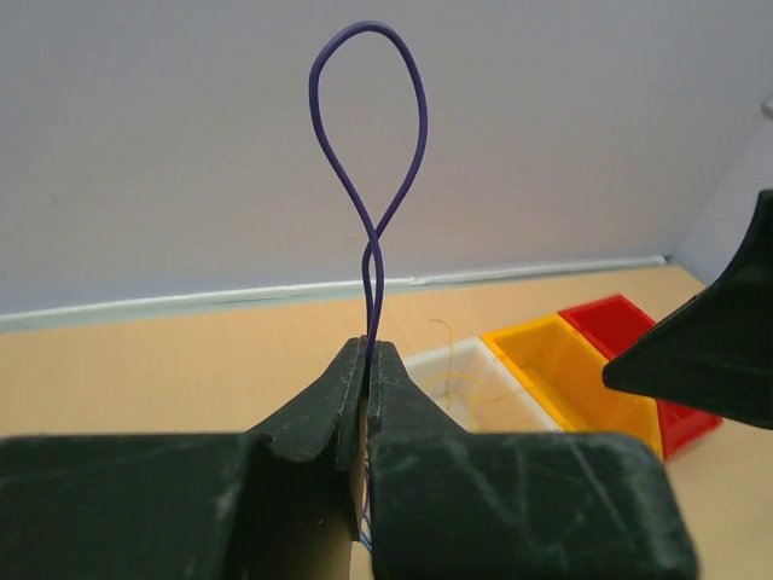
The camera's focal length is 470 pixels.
To bring the tool in line with the yellow bin near <551, 359>, nudge it right.
To be level with the yellow bin near <551, 359>, the gripper must still advance 206 millimeters.
